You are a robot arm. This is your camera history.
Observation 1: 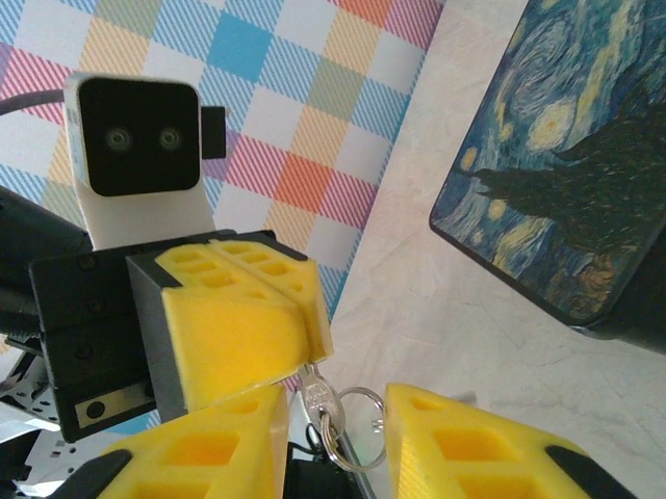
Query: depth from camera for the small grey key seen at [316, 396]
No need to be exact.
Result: Roughly 0.10 metres.
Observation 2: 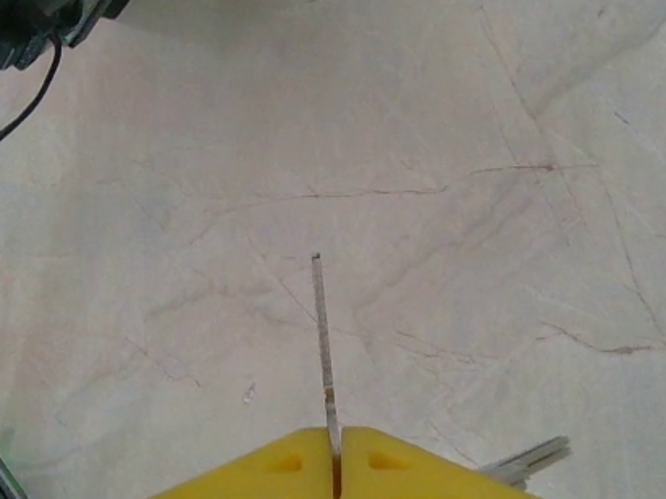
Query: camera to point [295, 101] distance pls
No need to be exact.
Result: Roughly 0.26 metres.
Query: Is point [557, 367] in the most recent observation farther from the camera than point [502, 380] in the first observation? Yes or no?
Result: No.
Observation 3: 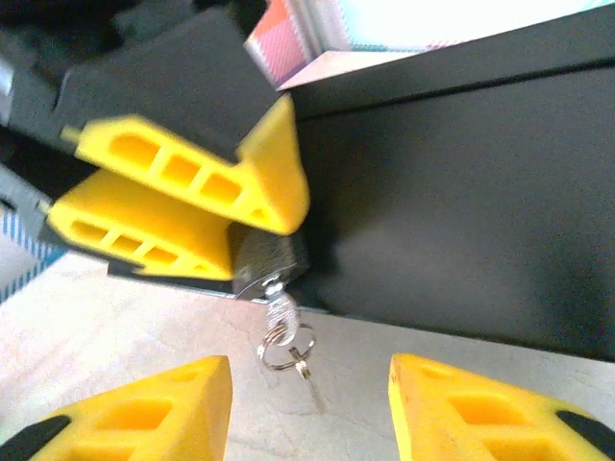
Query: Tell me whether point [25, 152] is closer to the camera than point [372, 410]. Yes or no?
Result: Yes.
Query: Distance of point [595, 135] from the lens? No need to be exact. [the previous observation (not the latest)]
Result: Roughly 0.17 metres.
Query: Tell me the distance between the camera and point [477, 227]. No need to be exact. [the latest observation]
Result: Roughly 0.11 metres.
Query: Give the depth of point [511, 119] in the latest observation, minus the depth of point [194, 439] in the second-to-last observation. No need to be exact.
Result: -0.19 metres.
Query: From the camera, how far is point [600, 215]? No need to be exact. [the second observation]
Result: Roughly 0.17 metres.
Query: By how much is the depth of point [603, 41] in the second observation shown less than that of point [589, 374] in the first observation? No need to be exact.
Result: 0.08 metres.
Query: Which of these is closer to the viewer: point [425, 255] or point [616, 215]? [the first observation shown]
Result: Point [616, 215].
